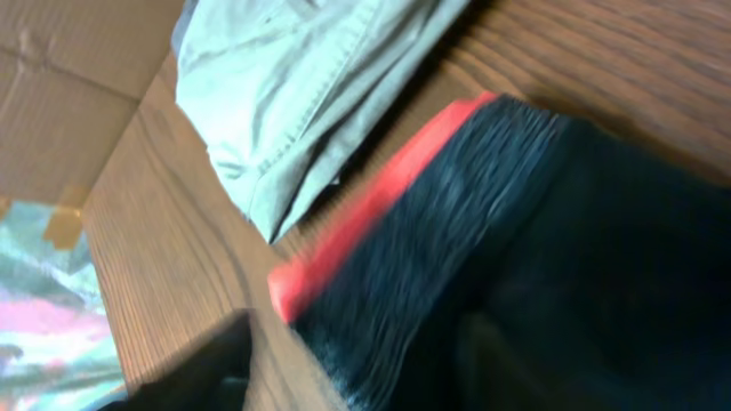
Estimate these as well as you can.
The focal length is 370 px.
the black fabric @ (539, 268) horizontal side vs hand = Right
